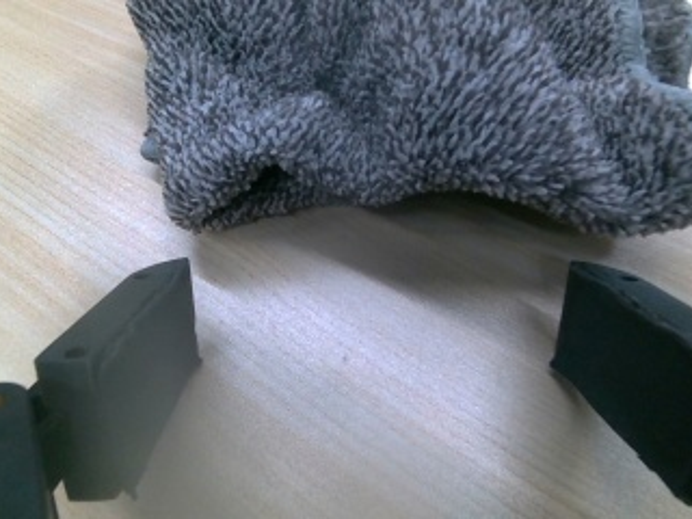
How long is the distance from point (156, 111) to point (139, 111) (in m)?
0.033

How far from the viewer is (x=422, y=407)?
0.099m

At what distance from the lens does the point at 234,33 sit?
109 mm

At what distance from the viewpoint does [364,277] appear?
0.371 ft

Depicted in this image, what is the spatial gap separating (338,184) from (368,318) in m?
0.031

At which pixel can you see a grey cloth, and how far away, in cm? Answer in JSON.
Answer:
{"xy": [440, 107], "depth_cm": 8.9}

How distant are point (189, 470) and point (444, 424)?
0.052 m

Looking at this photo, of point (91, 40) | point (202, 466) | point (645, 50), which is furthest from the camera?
point (91, 40)

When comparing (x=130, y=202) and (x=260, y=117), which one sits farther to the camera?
(x=130, y=202)

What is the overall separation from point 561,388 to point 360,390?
4.3 centimetres

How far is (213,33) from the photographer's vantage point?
0.357 feet

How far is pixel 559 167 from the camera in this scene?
3.50 inches

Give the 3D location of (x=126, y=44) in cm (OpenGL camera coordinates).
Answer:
(-7.2, 7.1, -15.2)

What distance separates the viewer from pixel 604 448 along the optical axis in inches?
3.77

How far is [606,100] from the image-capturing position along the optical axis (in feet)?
0.324

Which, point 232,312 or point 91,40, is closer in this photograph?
point 232,312

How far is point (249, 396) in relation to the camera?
0.324 ft

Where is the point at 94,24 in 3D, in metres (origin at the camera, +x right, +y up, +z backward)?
(-0.086, 0.080, -0.156)
